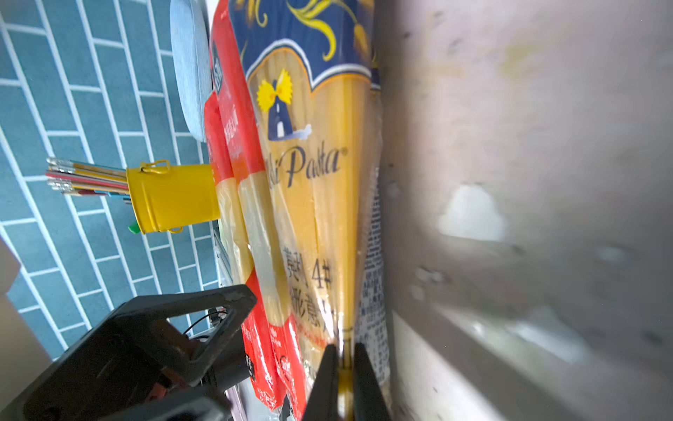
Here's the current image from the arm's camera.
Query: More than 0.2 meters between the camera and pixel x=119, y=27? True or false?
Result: true
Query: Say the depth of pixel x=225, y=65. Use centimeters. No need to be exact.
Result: 15 centimeters
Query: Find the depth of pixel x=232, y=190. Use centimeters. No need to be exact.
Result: 22 centimeters
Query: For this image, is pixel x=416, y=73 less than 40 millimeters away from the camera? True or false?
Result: false
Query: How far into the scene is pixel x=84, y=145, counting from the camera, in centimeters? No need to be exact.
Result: 39 centimeters
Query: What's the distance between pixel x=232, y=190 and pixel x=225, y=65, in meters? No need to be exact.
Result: 0.10 meters
